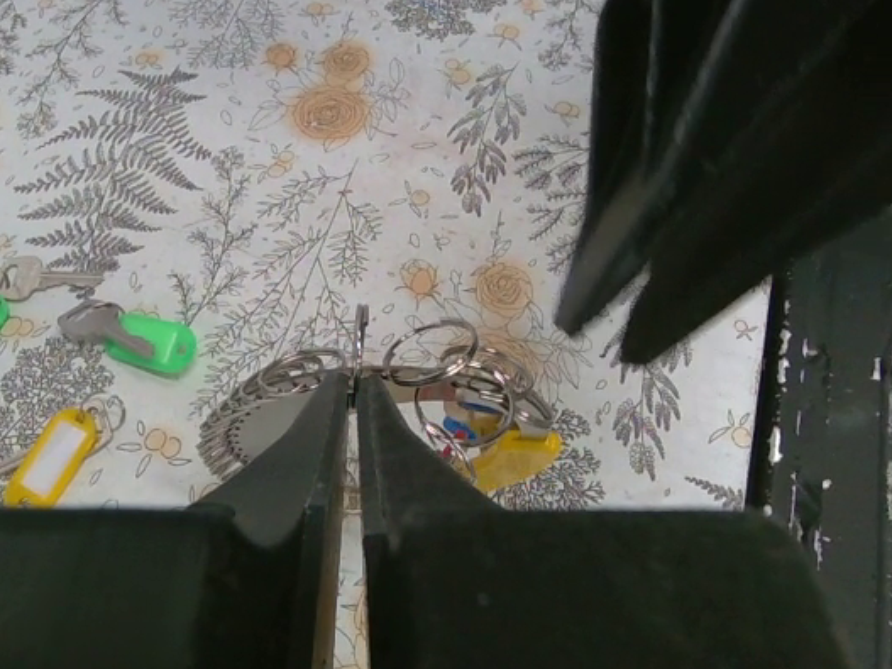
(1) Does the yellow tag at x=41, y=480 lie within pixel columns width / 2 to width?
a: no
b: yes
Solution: a: no
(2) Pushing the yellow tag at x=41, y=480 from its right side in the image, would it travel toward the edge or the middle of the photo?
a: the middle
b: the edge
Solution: b: the edge
